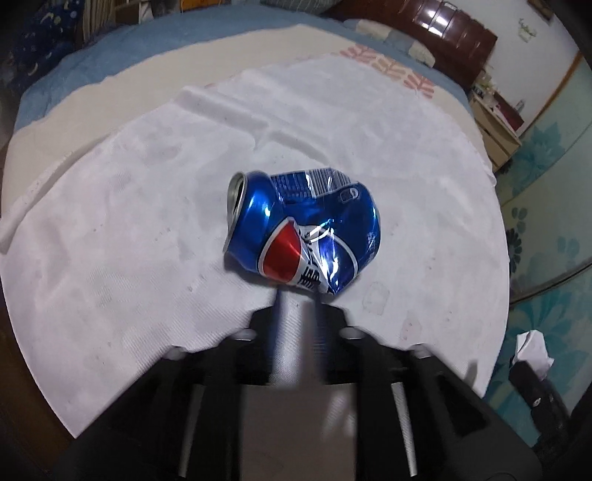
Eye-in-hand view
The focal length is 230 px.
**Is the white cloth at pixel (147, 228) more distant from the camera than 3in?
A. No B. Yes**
B

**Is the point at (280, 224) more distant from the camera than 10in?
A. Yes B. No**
B

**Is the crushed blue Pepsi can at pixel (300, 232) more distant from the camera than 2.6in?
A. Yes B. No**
A

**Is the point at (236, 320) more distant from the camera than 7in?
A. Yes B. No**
B

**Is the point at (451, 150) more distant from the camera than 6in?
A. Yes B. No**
A

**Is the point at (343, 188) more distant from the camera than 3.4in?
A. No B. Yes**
B

